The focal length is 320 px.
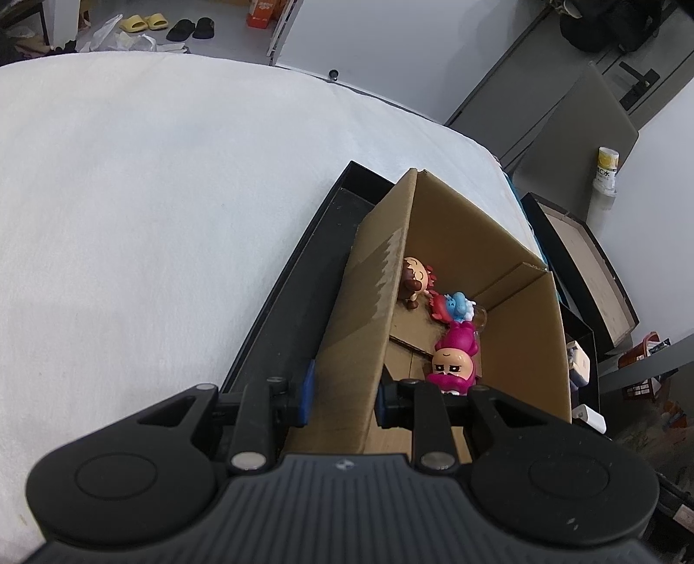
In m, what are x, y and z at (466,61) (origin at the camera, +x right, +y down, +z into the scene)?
(0.560, -1.034, 1.124)

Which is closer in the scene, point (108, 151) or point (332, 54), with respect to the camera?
point (108, 151)

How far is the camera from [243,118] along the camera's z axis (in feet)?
1.007

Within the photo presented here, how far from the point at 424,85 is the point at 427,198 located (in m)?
1.408

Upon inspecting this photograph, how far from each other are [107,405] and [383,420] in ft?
0.522

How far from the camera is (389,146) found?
15.61 inches

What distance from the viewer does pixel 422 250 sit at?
0.255 meters

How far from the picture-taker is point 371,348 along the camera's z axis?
0.127m

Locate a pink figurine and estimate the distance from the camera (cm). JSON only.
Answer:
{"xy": [453, 360], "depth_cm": 21.7}

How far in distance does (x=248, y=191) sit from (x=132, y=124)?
0.504 ft

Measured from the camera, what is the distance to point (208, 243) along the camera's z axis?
22.5cm

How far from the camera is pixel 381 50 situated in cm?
109.9

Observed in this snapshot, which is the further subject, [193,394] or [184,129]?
[184,129]

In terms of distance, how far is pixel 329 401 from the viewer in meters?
0.138

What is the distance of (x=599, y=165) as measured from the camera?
614 millimetres

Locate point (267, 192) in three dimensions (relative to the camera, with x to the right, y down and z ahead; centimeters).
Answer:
(-6.7, -8.5, 27.2)

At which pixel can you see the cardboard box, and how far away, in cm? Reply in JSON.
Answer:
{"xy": [364, 329], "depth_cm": 14.4}

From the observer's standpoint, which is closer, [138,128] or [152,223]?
[152,223]

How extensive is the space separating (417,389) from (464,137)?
0.569 meters

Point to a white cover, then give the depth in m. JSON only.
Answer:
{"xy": [152, 195], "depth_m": 0.220}

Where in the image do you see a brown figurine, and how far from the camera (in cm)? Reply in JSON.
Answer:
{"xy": [414, 282], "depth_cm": 24.1}
